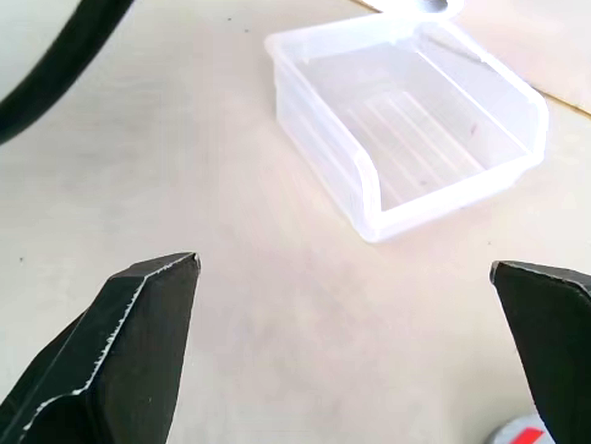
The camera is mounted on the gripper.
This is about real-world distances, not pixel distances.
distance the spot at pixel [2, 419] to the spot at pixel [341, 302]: 156 millimetres
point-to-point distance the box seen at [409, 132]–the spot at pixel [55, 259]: 188 millimetres
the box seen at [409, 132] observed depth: 269 millimetres
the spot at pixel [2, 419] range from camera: 56 millimetres
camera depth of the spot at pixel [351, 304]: 202 millimetres
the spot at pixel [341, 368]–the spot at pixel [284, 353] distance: 23 millimetres
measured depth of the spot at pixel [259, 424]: 167 millimetres
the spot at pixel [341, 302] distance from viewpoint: 202 millimetres
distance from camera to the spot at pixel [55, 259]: 199 millimetres
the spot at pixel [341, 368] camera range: 183 millimetres
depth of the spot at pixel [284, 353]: 185 millimetres
